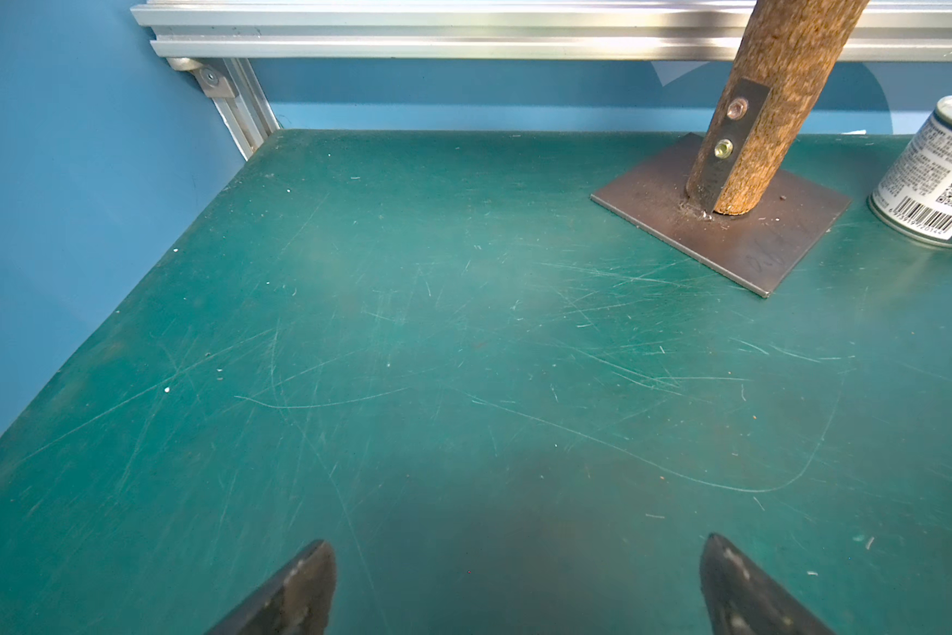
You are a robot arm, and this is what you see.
[request] What forward advance puts the fingertips level with the grey can? Answer in inches. Reply in plain English.
[reply] 7.7 inches in the pointing direction.
[request] Is the grey can found on the right side of the jaws from the camera's view?
[reply] Yes.
[request] Which vertical way does the arm shift, in its camera's picture, to aim straight at the grey can? Reply in plain English.
[reply] Up, as the camera sees it.
